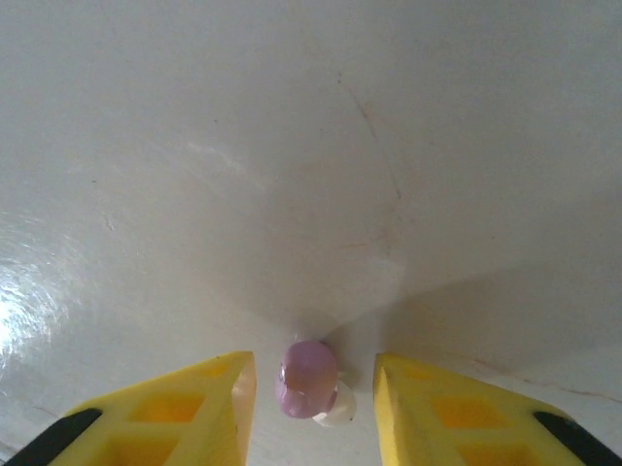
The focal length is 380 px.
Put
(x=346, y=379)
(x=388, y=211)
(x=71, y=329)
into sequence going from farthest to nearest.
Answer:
(x=71, y=329) → (x=346, y=379) → (x=388, y=211)

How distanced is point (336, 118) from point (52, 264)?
101mm

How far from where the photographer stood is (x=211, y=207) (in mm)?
89

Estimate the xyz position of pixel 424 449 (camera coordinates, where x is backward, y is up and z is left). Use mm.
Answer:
(-56, -32, -17)

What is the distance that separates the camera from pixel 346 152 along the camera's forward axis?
0.073 meters

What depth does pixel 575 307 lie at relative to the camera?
0.076 meters

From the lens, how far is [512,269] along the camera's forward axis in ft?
0.247

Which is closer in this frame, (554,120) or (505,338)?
(554,120)

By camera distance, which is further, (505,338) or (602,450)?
(505,338)

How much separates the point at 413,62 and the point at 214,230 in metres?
0.057

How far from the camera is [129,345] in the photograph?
12.6 cm

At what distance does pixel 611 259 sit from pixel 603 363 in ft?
0.086

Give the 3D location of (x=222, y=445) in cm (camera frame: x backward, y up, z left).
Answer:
(-6.4, -3.6, 1.5)

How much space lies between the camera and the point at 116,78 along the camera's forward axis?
0.079 m

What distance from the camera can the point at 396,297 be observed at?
8.7 centimetres

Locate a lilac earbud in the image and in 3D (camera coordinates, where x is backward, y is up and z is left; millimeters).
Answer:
(308, 379), at (-91, -35, 0)

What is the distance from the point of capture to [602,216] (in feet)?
0.216

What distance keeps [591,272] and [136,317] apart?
0.386 feet
